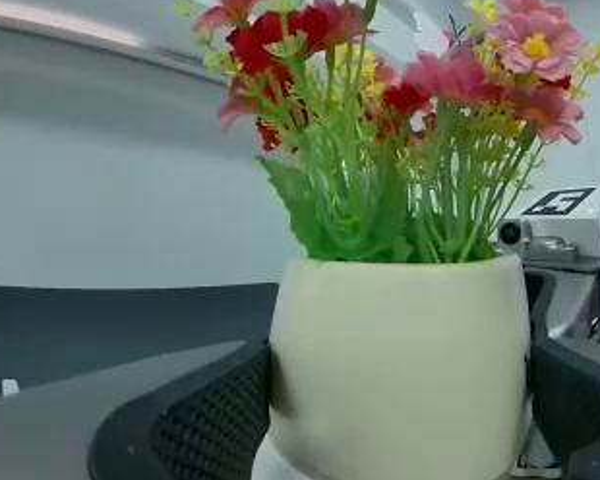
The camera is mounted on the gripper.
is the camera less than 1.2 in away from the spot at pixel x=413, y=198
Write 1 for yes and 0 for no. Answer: 0
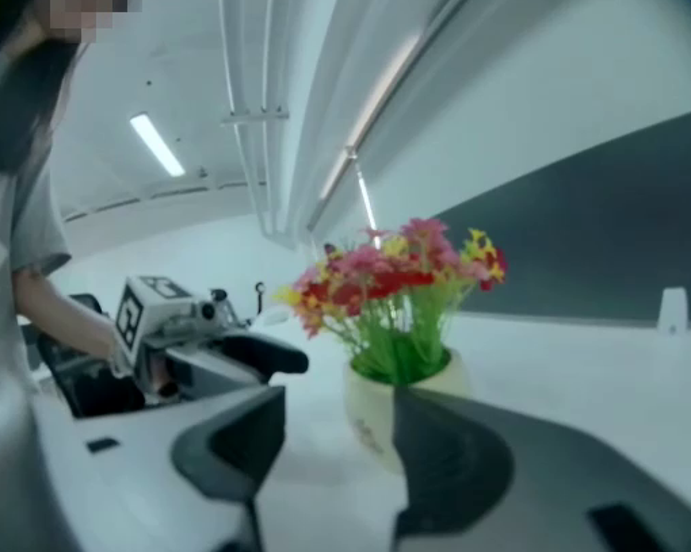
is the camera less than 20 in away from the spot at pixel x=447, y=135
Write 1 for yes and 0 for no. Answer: 0
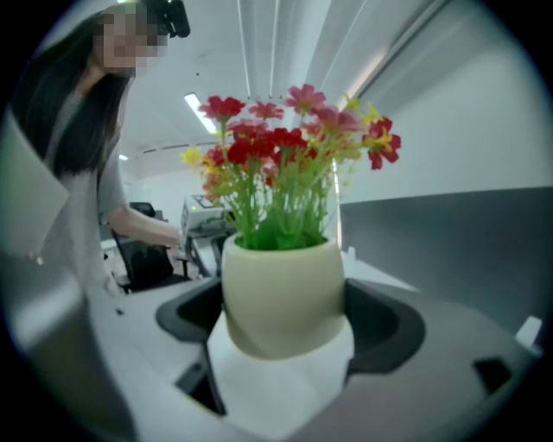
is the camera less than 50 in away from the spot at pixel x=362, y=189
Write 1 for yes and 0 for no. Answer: 1
